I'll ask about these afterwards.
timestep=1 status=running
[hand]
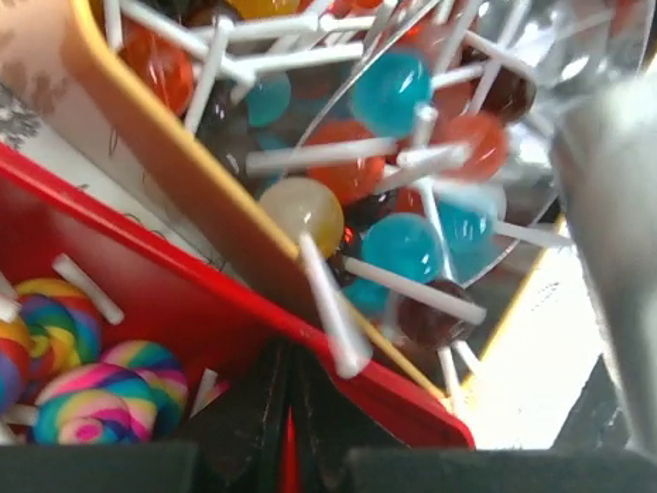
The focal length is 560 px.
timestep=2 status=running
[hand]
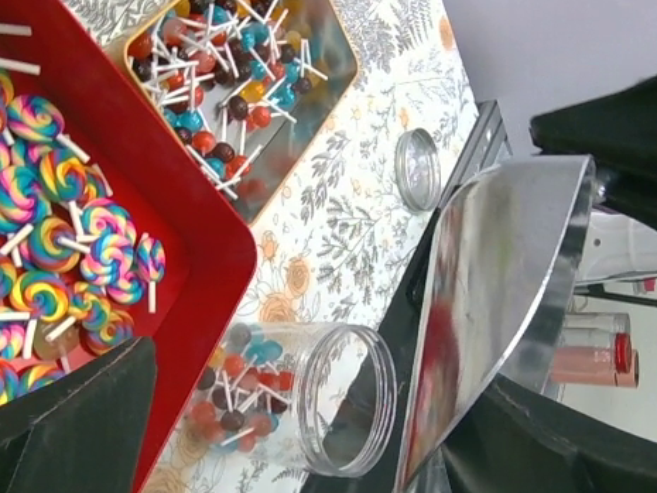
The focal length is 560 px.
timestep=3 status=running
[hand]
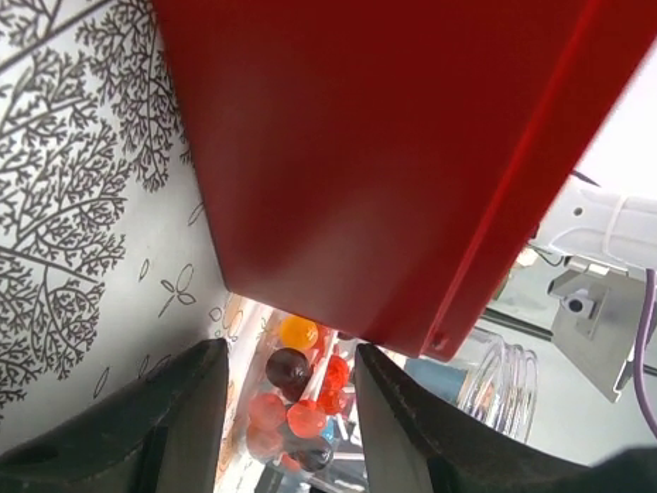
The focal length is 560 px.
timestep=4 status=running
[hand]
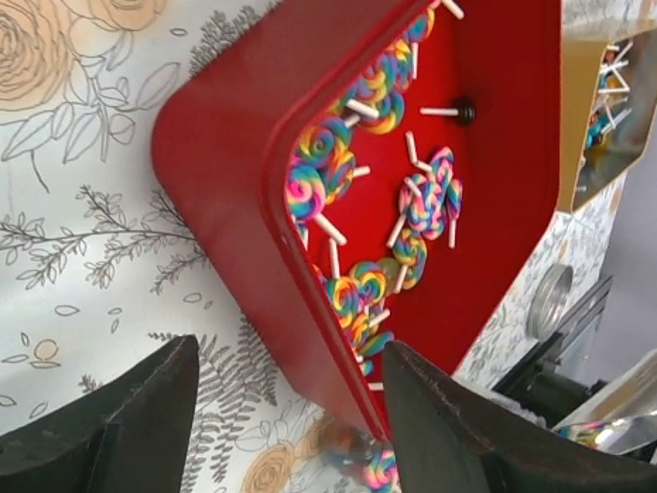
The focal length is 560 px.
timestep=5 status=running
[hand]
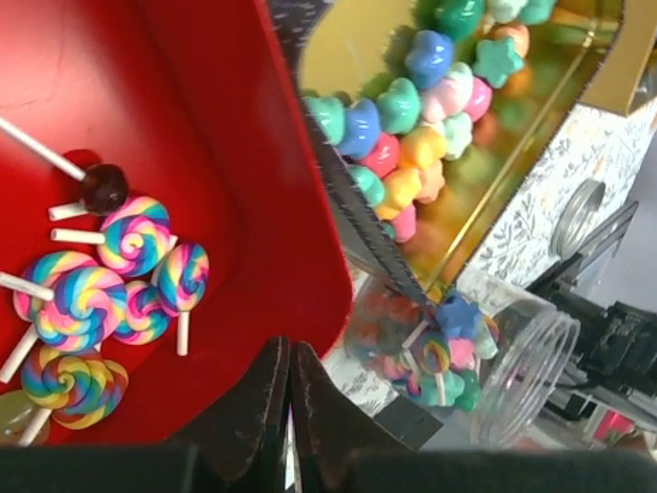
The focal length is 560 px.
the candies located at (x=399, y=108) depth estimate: 23.6cm
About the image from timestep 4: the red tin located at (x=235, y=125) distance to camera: 15.8cm
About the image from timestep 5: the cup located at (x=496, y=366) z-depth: 27.9cm
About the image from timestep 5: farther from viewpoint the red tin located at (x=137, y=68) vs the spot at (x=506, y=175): The spot at (x=506, y=175)
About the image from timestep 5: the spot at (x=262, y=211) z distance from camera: 18.8cm
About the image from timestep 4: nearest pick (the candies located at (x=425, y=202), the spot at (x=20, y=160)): The spot at (x=20, y=160)
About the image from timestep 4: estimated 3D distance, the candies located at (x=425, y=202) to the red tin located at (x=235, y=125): 16.6cm
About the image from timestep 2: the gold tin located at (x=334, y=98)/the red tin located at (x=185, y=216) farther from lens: The gold tin
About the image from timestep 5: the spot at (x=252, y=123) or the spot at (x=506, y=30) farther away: The spot at (x=506, y=30)
